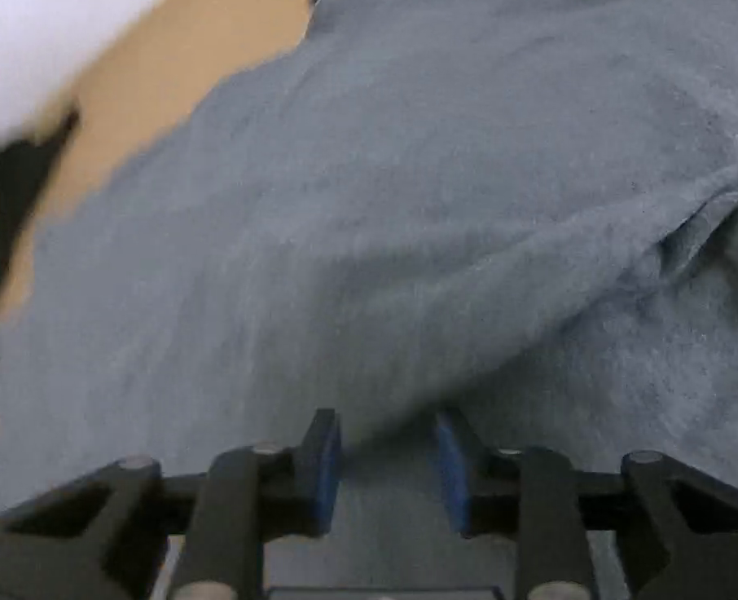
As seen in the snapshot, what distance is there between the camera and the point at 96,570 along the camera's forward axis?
0.062 meters

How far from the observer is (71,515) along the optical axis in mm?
81

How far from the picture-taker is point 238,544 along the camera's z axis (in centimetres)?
7.2

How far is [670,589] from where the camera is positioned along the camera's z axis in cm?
5.7

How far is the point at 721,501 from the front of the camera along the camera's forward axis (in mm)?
77
